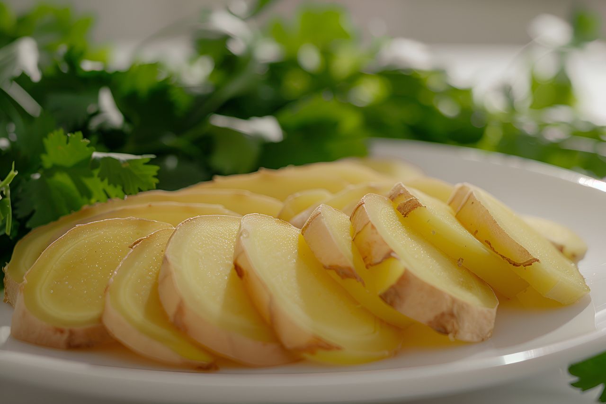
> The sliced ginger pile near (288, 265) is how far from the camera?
25.6 cm
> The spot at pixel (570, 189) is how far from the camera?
34.7 cm
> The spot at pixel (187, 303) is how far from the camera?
24.3 cm
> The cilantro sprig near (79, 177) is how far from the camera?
29.7 cm
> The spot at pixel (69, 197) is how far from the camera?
29.7 cm
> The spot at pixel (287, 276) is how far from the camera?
25.3 cm
